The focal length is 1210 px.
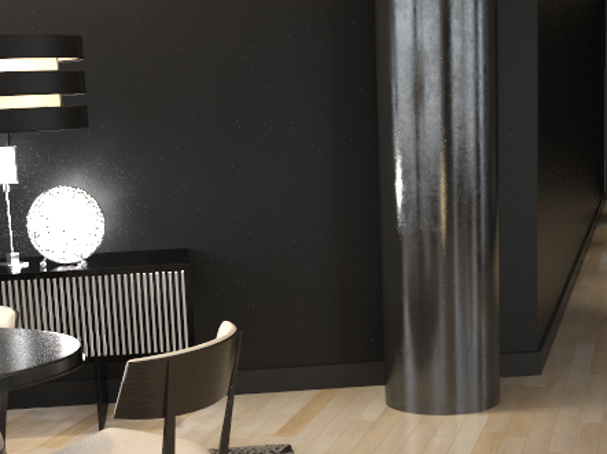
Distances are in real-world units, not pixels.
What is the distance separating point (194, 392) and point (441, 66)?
252 cm

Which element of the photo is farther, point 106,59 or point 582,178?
point 582,178

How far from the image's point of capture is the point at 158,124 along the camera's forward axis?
5981mm

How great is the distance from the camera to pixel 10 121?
3.29m

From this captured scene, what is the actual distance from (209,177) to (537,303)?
182cm

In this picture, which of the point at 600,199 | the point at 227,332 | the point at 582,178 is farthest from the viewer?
the point at 600,199

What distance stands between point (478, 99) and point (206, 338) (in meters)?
1.80

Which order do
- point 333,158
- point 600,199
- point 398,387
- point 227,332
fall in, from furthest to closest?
point 600,199 > point 333,158 > point 398,387 > point 227,332

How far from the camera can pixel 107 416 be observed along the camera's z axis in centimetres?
580

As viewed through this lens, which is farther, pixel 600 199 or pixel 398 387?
pixel 600 199

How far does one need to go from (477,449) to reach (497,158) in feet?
4.58

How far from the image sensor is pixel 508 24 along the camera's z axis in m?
6.14

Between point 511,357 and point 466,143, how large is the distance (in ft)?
4.51

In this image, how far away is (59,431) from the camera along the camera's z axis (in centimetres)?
556

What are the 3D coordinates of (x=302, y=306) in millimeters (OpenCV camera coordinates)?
(-4, 406, 6159)

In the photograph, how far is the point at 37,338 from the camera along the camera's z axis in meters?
3.79

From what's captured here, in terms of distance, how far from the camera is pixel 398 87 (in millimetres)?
5511

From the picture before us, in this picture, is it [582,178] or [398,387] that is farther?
[582,178]

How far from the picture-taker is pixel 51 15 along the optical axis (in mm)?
5873

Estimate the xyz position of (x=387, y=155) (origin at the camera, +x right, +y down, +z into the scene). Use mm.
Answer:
(384, -321, 5611)

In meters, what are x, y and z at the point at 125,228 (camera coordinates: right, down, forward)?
(-0.88, 0.01, 6.01)

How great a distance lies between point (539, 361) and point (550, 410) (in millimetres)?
731

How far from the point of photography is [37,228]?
543 centimetres
